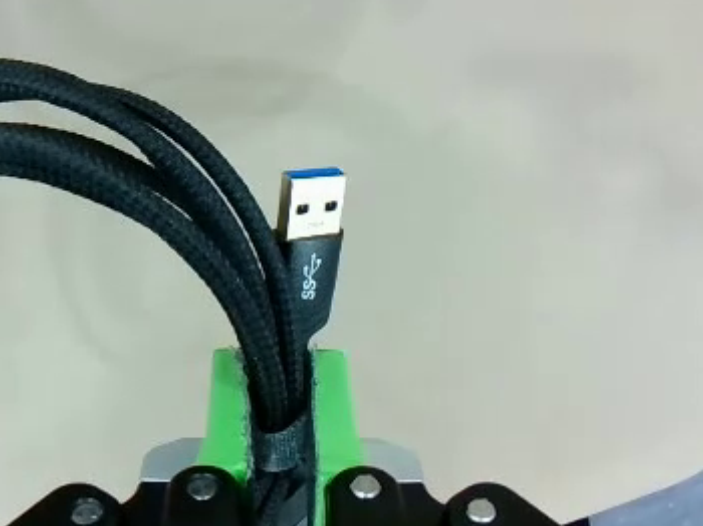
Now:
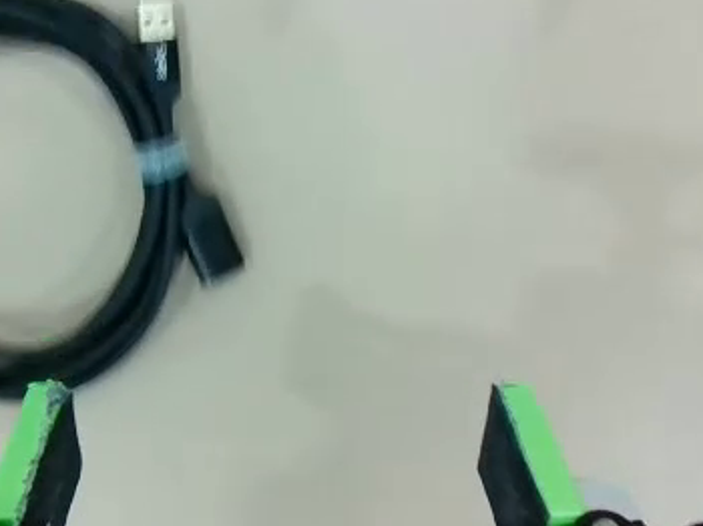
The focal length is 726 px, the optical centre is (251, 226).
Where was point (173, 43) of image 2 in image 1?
out of view
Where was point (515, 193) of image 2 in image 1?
out of view
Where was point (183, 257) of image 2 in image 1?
out of view
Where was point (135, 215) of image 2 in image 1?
out of view
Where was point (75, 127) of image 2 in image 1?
out of view
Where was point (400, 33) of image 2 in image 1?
out of view
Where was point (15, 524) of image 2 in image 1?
on the gripper
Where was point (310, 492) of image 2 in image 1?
out of view
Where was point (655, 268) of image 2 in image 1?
out of view
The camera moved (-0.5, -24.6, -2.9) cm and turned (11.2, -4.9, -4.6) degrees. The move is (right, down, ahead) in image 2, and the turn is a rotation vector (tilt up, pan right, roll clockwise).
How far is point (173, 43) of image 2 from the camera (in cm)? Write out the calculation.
Match in image 1: out of view, so can't triangulate
Depth by eye ≈ 23.9 cm
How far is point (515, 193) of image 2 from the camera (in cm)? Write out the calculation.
Match in image 1: out of view, so can't triangulate
Depth by eye ≈ 25.4 cm
